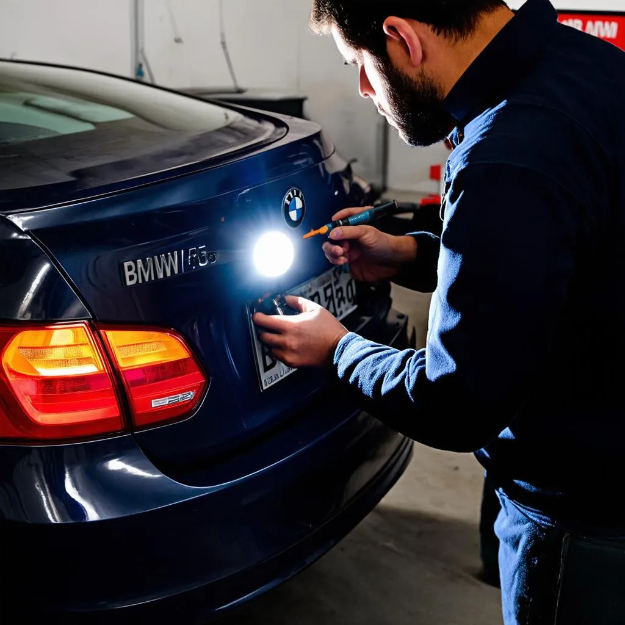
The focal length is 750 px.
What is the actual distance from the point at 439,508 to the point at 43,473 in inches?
58.8

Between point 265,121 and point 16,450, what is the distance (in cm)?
105

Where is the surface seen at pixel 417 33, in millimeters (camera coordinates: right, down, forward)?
(145, -385, 1034)

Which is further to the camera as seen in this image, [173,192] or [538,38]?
[173,192]

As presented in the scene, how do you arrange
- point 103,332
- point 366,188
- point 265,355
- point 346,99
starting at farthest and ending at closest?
point 346,99
point 366,188
point 265,355
point 103,332

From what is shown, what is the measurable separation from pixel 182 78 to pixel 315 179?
548 centimetres

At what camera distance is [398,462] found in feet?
5.98

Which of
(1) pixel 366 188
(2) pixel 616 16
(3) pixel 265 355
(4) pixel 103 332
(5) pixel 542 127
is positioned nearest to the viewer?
(5) pixel 542 127

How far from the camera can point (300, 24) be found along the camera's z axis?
621cm

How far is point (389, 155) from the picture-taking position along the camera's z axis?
6.27 meters

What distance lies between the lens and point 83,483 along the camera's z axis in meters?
1.22

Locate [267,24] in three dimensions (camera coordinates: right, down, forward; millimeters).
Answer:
(-384, -2432, 6316)

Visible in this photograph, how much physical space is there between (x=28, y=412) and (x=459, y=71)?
0.85m

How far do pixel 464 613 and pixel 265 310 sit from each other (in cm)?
106

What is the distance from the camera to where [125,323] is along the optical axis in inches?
49.0

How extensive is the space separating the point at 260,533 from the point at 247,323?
39cm

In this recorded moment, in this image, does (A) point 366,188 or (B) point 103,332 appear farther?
(A) point 366,188

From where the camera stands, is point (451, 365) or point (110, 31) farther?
point (110, 31)

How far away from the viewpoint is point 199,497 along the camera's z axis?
1.28 meters

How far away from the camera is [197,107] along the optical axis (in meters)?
2.01

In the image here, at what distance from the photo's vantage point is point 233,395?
139 cm

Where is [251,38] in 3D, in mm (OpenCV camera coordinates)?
(-525, -2345, 6414)

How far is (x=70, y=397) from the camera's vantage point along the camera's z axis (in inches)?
48.6
